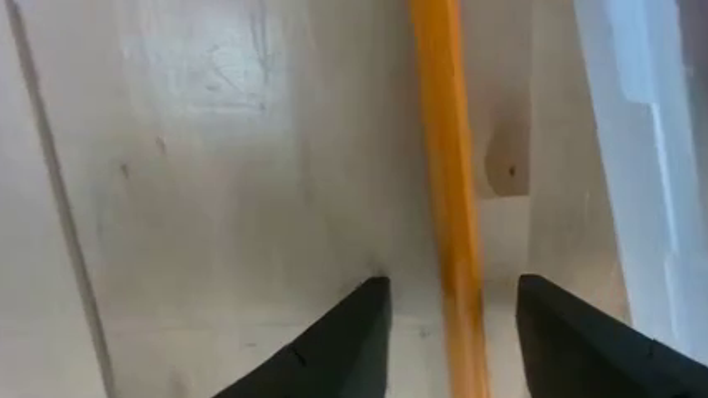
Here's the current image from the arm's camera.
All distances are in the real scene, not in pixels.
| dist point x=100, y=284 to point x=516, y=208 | 0.08 m |
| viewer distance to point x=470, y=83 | 0.09 m |
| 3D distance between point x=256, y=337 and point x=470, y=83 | 0.06 m |
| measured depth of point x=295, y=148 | 0.10 m |
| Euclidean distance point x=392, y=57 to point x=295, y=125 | 0.02 m |
